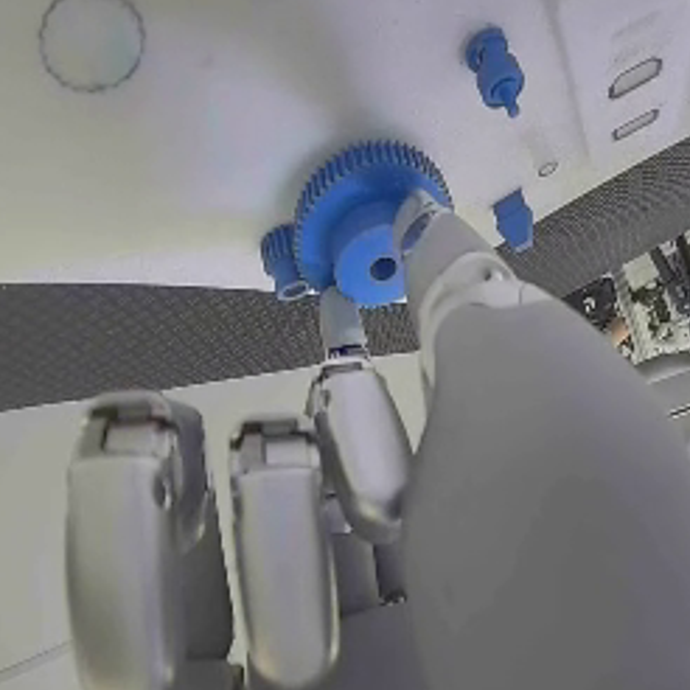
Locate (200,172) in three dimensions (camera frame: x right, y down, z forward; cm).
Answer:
(-4.7, -4.3, 11.4)

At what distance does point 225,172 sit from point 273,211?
0.030 metres

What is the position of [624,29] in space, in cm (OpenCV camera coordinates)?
(8.5, -8.8, 8.7)

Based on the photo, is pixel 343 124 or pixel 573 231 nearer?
pixel 343 124

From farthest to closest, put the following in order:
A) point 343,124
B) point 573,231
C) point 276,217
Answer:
1. point 573,231
2. point 276,217
3. point 343,124

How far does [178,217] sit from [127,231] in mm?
19

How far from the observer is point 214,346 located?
10.59 inches

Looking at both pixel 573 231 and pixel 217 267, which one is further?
pixel 573 231

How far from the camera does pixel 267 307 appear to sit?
23.9 centimetres

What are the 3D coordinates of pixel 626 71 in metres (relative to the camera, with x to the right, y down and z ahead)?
(0.101, -0.088, 0.104)

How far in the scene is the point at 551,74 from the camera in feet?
0.360

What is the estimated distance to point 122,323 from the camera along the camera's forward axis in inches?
7.58

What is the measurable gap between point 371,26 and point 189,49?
0.044 metres

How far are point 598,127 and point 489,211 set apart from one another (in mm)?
75

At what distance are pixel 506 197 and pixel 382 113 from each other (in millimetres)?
107

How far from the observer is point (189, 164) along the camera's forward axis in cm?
10.9

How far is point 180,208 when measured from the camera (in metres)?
0.126

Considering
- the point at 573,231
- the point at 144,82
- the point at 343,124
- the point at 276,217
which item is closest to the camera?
the point at 144,82

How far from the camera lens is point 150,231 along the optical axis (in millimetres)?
130

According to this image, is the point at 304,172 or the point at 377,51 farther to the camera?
the point at 304,172

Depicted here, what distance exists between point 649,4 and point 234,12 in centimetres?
12.1

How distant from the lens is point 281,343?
0.314 metres

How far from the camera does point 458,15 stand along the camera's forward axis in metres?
0.087
